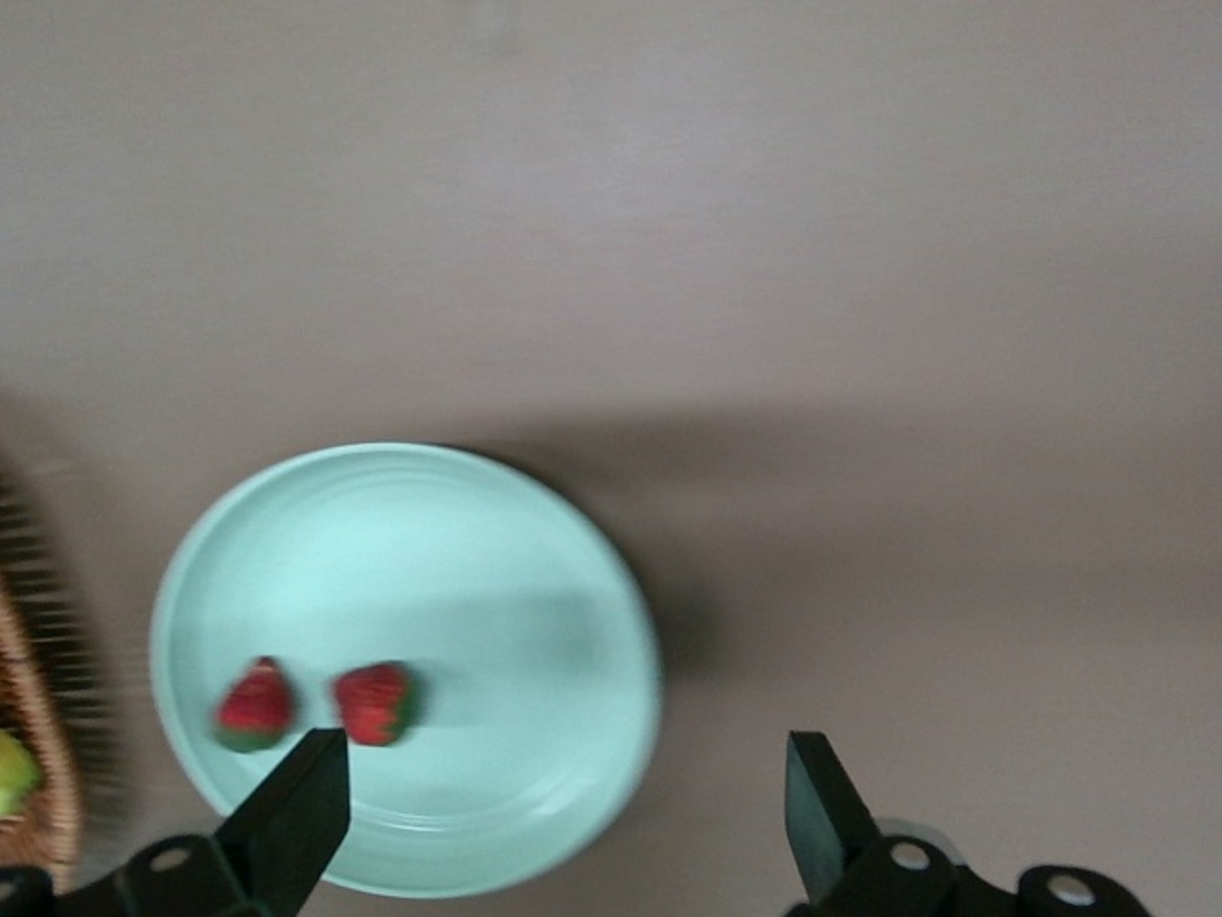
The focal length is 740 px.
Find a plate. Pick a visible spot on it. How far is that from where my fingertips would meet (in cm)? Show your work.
Where the fingertips would meet: pixel (570, 746), depth ≈ 16.4 cm
Plate: pixel (499, 556), depth ≈ 29.8 cm
Ahead = object depth - fingertip depth = 29.8 - 16.4 = 13.4 cm
Right of the fingertips ≈ -3.7 cm
Down from the fingertips ≈ -2.6 cm
Distance = √(ahead² + right² + down²) = √(13.4² + (-3.7)² + (-2.6)²) = 14.1 cm
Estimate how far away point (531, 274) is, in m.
0.279
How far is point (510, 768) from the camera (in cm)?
31.9
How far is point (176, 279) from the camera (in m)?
0.282
